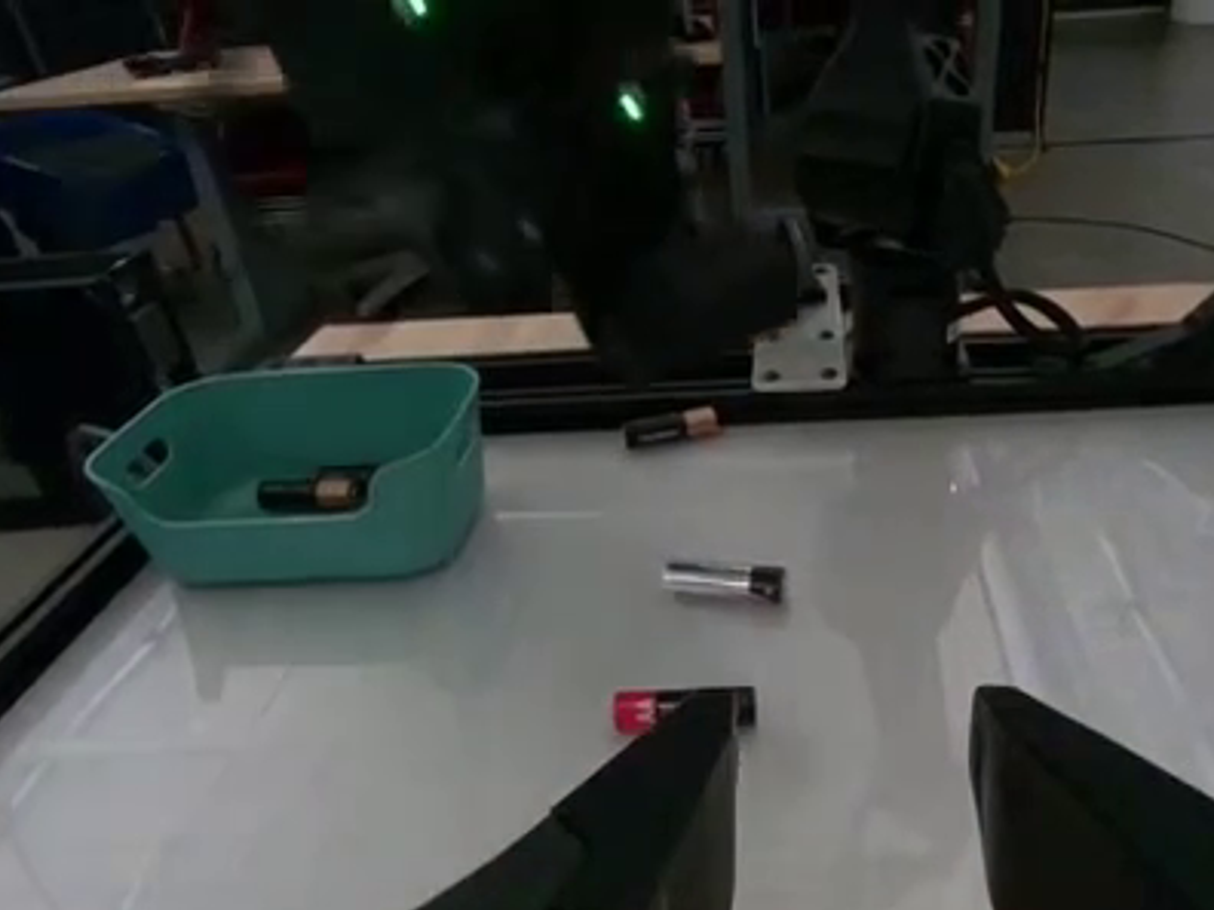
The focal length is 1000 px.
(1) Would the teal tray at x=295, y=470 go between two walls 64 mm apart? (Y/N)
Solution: N
